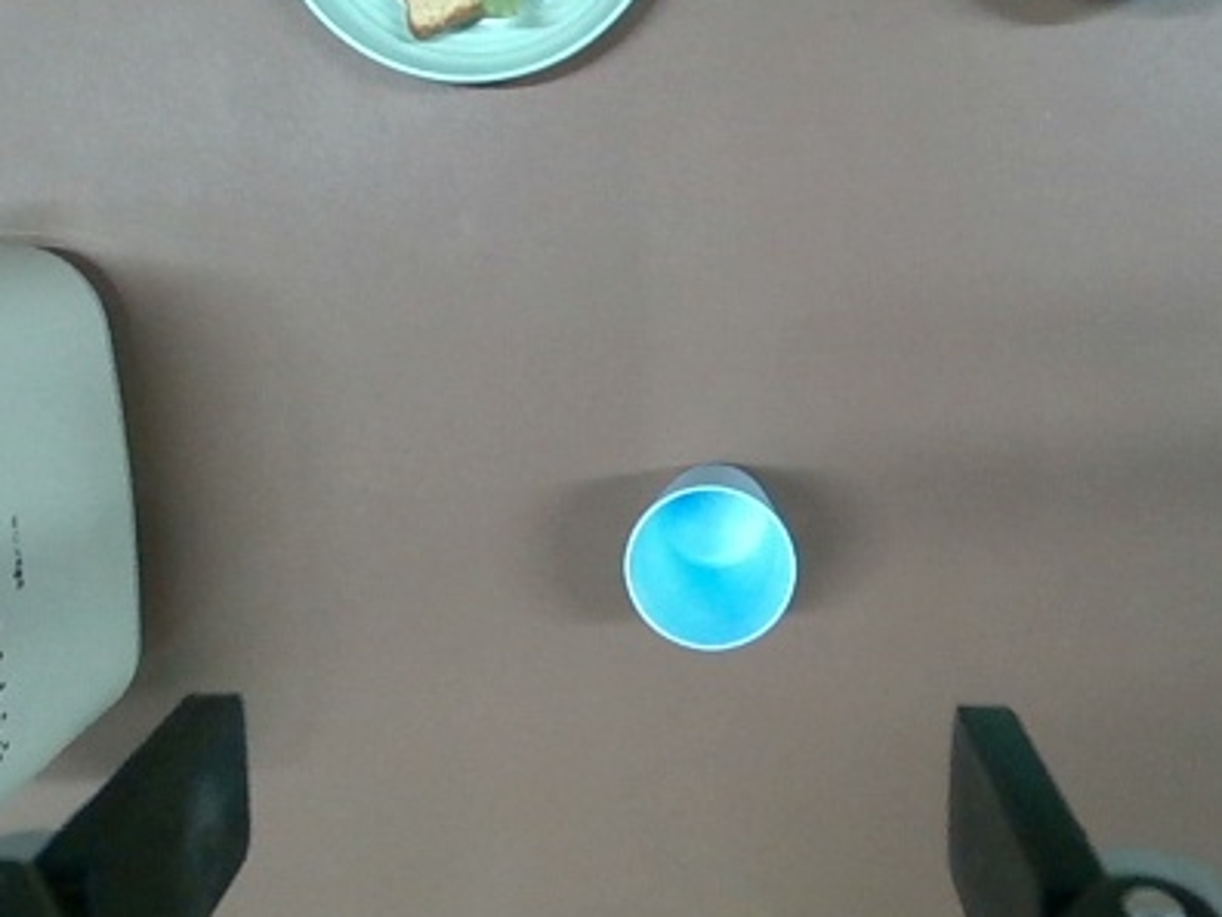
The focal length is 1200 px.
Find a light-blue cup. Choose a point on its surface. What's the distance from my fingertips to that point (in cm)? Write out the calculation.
Where the fingertips would meet: at (601, 771), depth ≈ 16.4 cm
Light-blue cup: at (711, 554), depth ≈ 60.2 cm
Ahead = object depth − fingertip depth = 60.2 − 16.4 = 43.8 cm
Right of the fingertips ≈ 2.8 cm
Down from the fingertips ≈ 5.6 cm
Distance = √(ahead² + right² + down²) = √(43.8² + 2.8² + 5.6²) = 44.2 cm
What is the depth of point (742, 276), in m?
0.606
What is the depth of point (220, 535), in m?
0.630
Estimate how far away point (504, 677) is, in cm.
63.6
